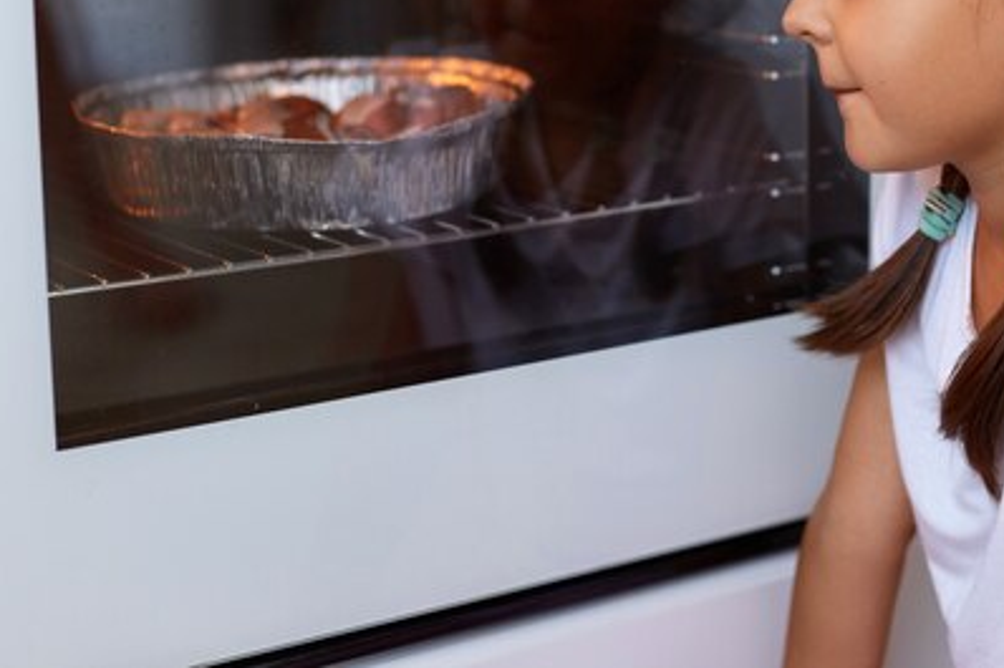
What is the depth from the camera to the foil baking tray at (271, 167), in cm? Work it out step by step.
Opposite edges: (72, 107), (517, 107)
True size across the view ~ 24.9 cm
Size in the image = 517 - 72 = 445 px
Focal length ~ 2250 px
Depth = focal length * true size / size in the image = 2250 * 24.9 / 445 = 125.9 cm
